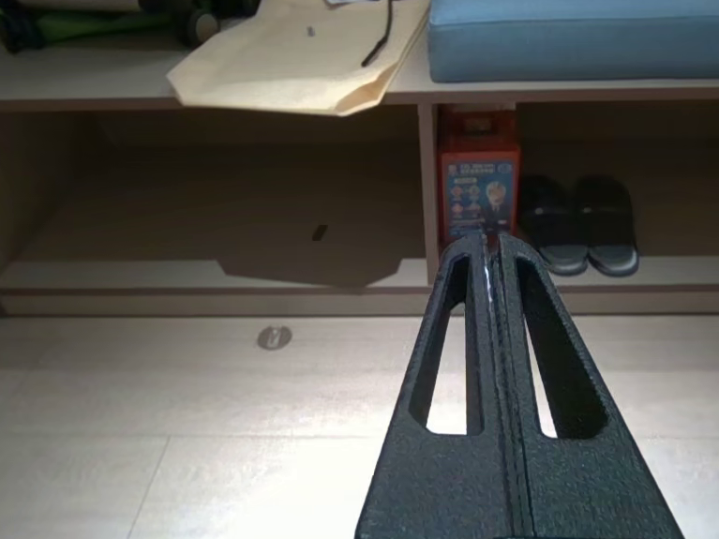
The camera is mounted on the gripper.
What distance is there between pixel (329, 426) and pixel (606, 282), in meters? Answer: approx. 0.513 m
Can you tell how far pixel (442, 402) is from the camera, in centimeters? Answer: approx. 91.0 cm
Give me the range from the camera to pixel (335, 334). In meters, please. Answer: approx. 1.082 m
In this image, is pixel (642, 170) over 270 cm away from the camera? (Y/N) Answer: N
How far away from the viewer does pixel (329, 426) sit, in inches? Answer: approx. 37.0 in
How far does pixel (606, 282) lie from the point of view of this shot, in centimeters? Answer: approx. 99.6 cm
